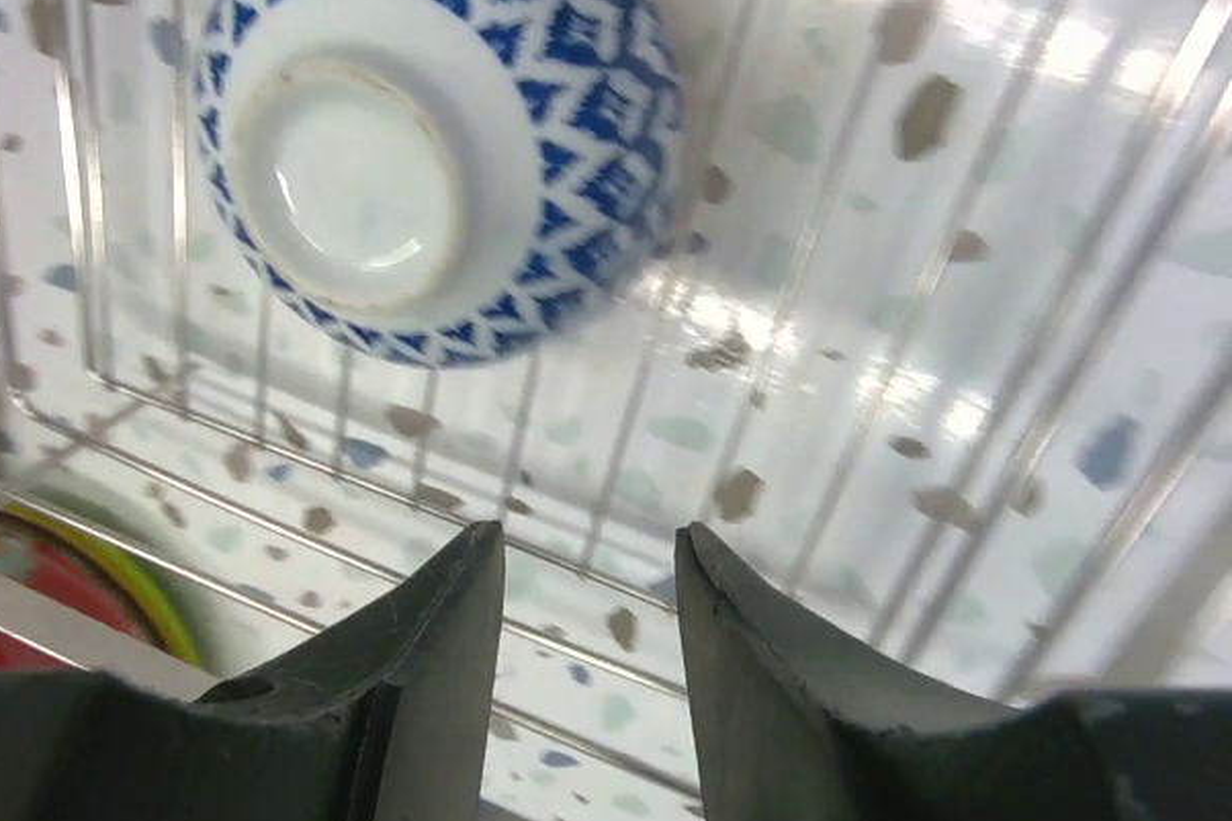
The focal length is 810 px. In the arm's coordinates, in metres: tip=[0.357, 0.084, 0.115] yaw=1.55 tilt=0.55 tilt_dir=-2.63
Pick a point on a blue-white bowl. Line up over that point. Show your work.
Blue-white bowl: at (438, 117)
Going straight down, the gripper lands at: (695, 364)
Error right in the picture ≈ -0.036 m
Error up in the picture ≈ 0.071 m
Picture right, in the arm's axes = (cos(yaw), sin(yaw)) = (cos(1.55), sin(1.55)) = (0.021, 1.000)
Picture up, in the arm's axes = (-sin(yaw), cos(yaw)) = (-1.000, 0.021)
Move = error right * picture right + error up * picture up = -0.036 * (0.021, 1.000) + 0.071 * (-1.000, 0.021) = (-0.072, -0.035) m
New position = tip + move = (0.357, 0.084) + (-0.072, -0.035) = (0.285, 0.049) m
Length of the move = sqrt((-0.072)^2 + (-0.035)^2) = 0.080 m
Already lined up (within 0.02 m)? 0.080 >= 0.02, so no
